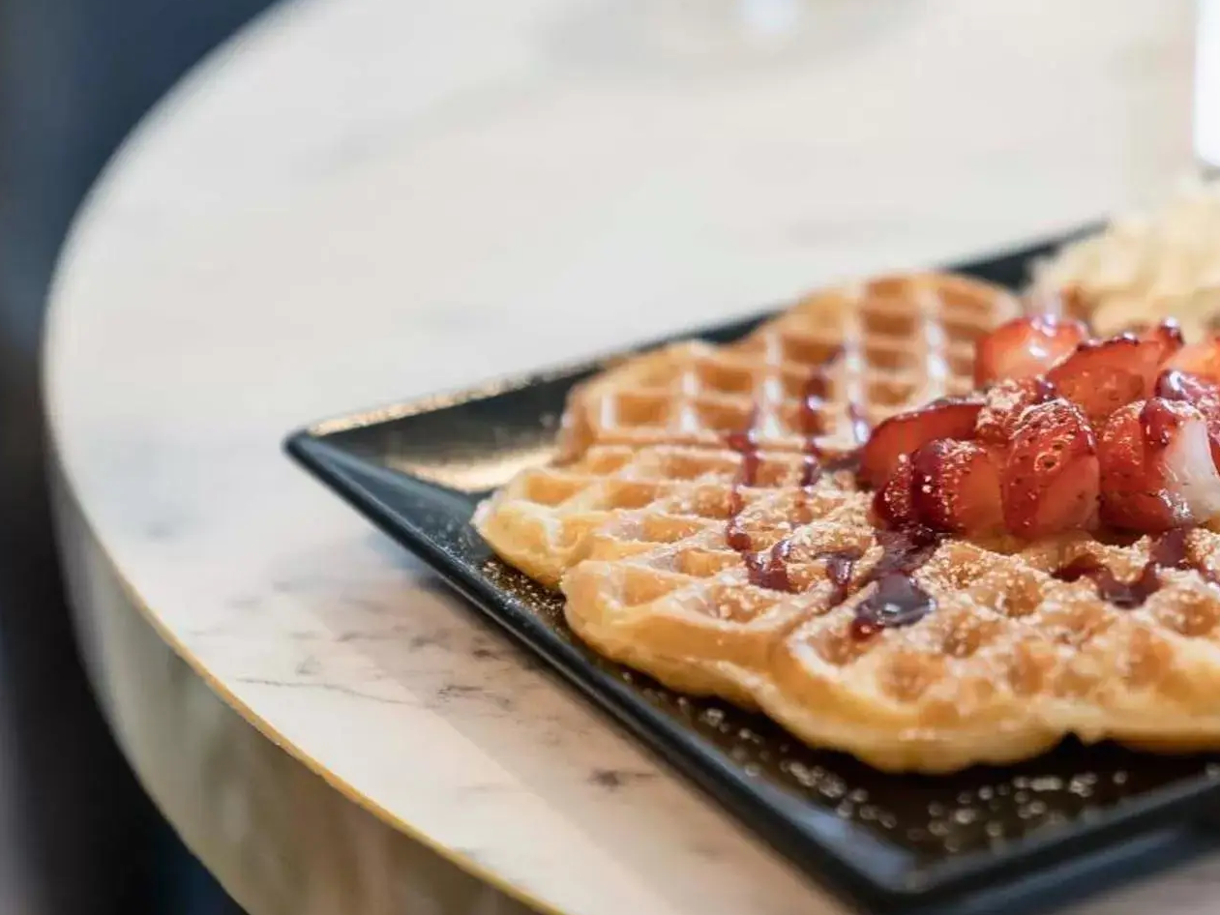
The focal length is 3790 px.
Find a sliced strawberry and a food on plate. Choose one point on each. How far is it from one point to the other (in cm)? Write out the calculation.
Sliced strawberry: at (1051, 471), depth ~ 62.8 cm
Food on plate: at (1053, 516), depth ~ 63.1 cm
Gap in the image plane ~ 0.7 cm
Depth gap = 63.1 - 62.8 = 0.3 cm
Distance = sqrt(gap in the image plane**2 + depth gap**2) = sqrt(0.7**2 + 0.3**2) = 0.8 cm
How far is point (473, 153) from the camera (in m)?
0.93
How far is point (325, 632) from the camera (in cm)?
66.4
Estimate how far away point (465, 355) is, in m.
0.80
